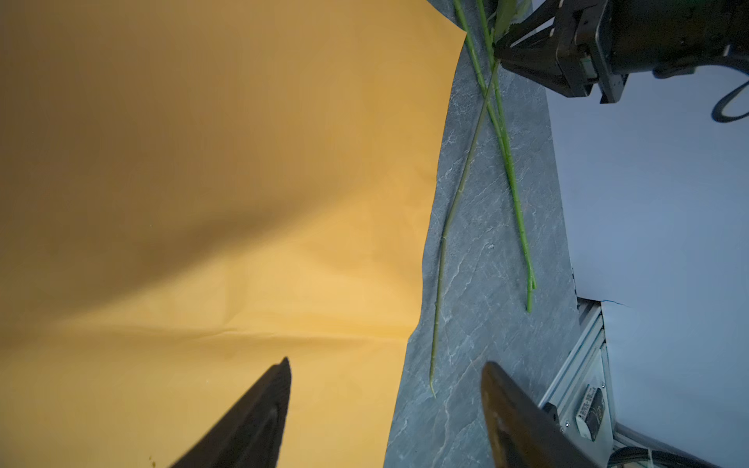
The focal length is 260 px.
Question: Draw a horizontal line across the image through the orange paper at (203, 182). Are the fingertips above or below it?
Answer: In the image, the fingertips are below the orange paper at (203, 182).

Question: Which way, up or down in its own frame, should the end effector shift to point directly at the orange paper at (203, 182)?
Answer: Go up.

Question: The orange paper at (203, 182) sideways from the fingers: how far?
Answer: Maybe 9.3 centimeters to the left.

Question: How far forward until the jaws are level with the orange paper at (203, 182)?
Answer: About 7.8 centimeters.

